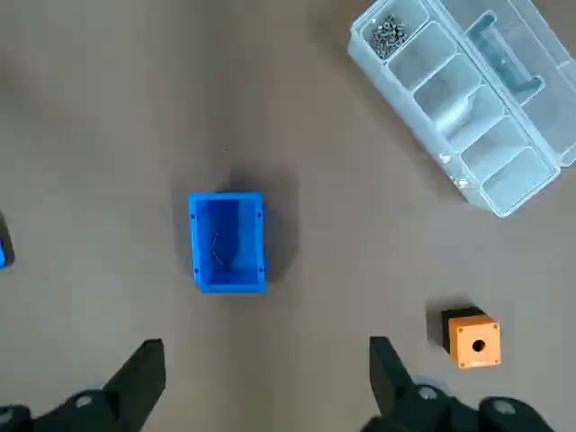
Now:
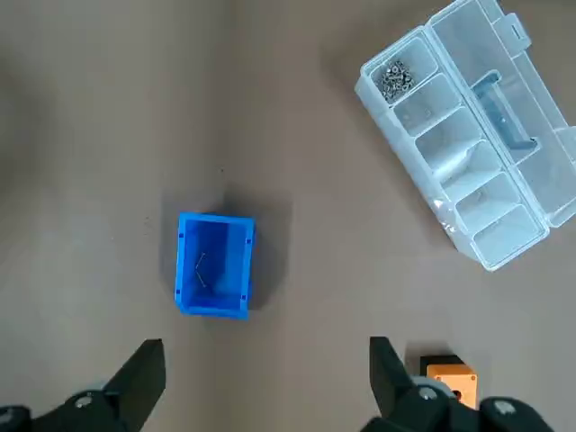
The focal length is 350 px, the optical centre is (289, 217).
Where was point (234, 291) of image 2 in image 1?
[250, 264]
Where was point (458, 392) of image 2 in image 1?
[481, 342]
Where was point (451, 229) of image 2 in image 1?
[459, 181]
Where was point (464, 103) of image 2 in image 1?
[460, 50]
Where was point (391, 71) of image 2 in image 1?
[382, 28]
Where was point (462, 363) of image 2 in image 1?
[483, 313]
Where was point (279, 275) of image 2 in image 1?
[293, 246]
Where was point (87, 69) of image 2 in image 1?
[82, 64]
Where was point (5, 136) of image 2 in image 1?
[14, 140]
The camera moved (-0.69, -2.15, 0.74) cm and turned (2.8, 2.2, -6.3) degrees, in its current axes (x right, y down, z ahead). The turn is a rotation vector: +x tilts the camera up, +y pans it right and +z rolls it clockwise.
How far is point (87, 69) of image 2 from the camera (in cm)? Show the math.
Match in image 1: (82, 64)
Lens distortion: small
With the camera's turn undone = (82, 64) rotated by (-2.8, -2.2, 6.3) degrees = (86, 58)
Disparity in y = 58 - 69 = -11 px
Pixels from centre = 58 - 217 = -159 px
Depth = (focal length × move down - pixels from centre × move ahead) / disparity = (350 × (-2.15) - (-159) × 0.74) / (-11) = (-752.5 - (-117.66)) / (-11) = -634.84 / (-11) = 57.7 cm
